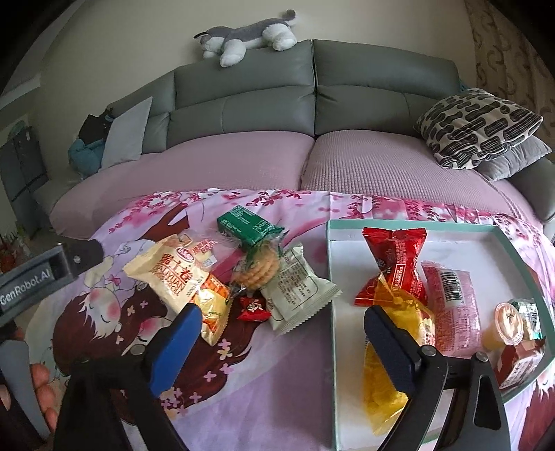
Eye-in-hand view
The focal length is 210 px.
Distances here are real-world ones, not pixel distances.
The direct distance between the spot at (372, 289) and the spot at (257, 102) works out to 0.934 meters.
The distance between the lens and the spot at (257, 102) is 0.793 meters.
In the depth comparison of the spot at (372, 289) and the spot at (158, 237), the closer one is the spot at (372, 289).
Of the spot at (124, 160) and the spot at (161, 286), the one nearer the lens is the spot at (161, 286).
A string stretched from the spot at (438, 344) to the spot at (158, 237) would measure 0.361 meters.
